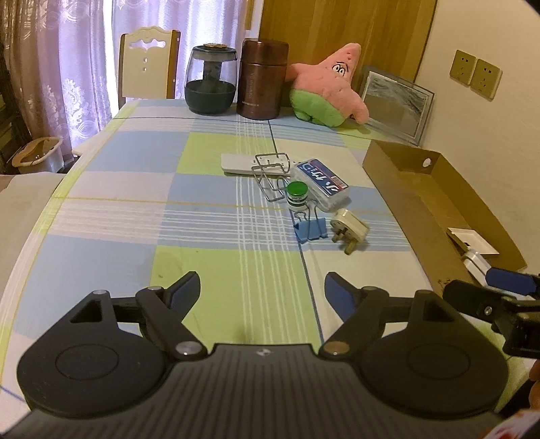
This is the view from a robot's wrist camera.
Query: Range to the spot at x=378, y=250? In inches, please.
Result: The depth is 12.7 inches.
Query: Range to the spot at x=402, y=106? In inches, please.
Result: The depth is 22.8 inches.
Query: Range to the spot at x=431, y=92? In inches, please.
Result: The depth is 20.9 inches.
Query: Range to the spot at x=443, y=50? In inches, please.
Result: The depth is 18.0 inches.
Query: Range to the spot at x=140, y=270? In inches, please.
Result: The depth is 9.8 inches.
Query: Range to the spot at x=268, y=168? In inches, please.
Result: The depth is 15.9 inches.
